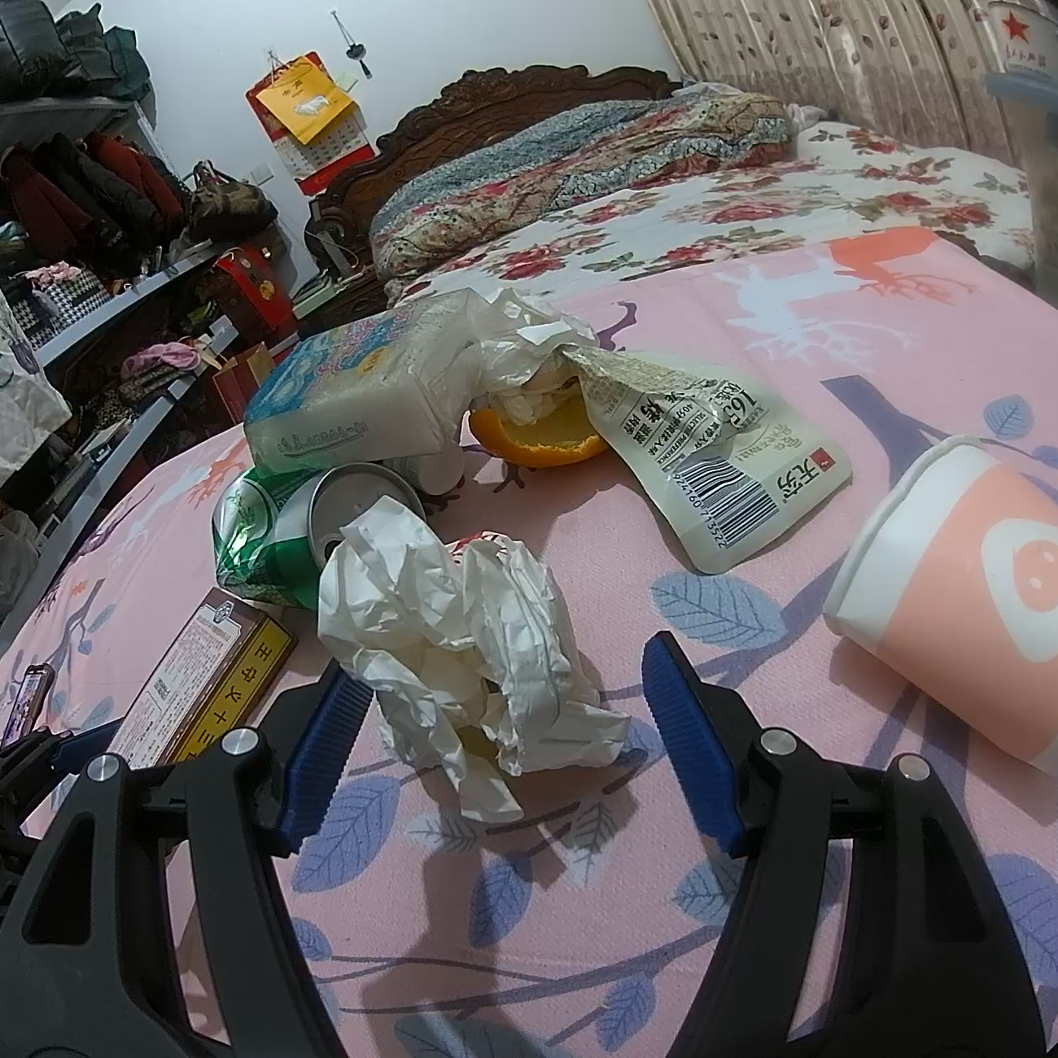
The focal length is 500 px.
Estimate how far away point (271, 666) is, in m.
0.193
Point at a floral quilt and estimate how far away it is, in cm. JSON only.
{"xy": [848, 181], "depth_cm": 66.1}
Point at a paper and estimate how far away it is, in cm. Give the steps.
Pixel: (459, 637)
Edges: (379, 705), (558, 590)
Apparent size = √((558 − 379)² + (705 − 590)²) = 213 px
Actual size ≈ 4.6 cm
Distance = focal length × actual size ÷ apparent size = 500 × 4.6 ÷ 213 = 10.8 cm
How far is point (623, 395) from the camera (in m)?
0.182
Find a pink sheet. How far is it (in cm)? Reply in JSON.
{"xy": [563, 931], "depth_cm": 9.3}
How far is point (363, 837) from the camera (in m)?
0.131
